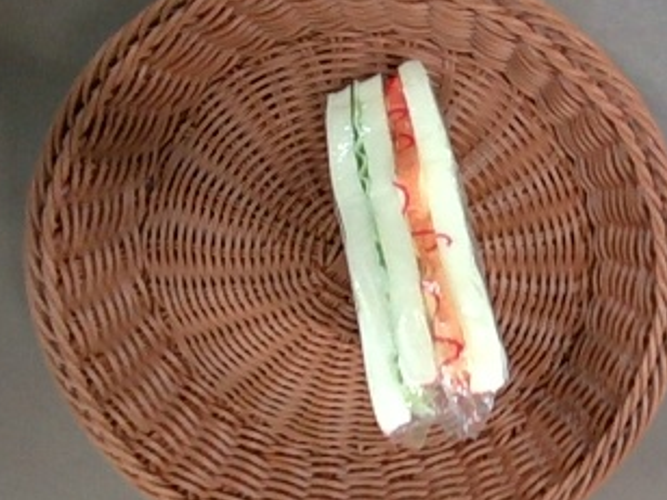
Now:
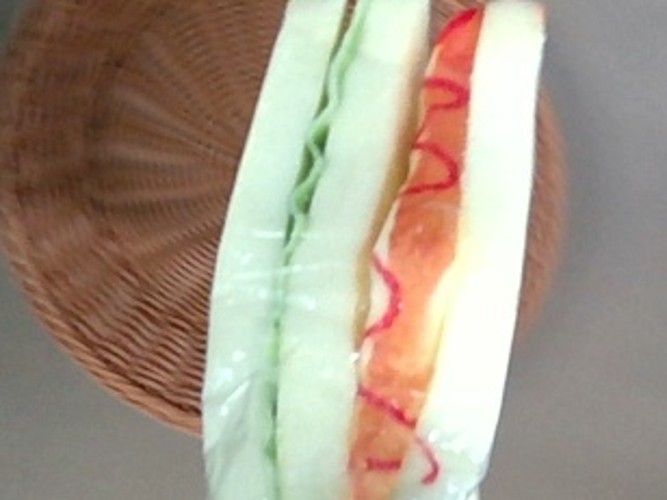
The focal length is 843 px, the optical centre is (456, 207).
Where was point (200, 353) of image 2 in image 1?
[244, 452]
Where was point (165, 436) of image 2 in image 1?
out of view
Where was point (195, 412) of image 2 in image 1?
out of view
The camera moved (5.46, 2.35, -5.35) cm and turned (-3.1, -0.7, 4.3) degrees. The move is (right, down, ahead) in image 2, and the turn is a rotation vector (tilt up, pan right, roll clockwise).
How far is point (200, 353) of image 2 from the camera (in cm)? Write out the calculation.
In image 1: (244, 452)
Lens distortion: small
Corrected for the turn = (244, 452) rotated by (3.1, 0.7, -4.3) degrees = (275, 417)
Disparity in x = 275 - 200 = 75 px
Pixels from centre = 275 - 456 = -181 px
Depth = (focal length * move right - pixels from centre * move ahead) / disparity = (843 * 5.46 - (-181) * (-5.35)) / 75 = (4602.78 - 968.35) / 75 = 3634.43 / 75 = 48.5 cm
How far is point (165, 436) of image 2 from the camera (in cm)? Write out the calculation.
In image 1: out of view, so can't triangulate
Depth: about 52.7 cm
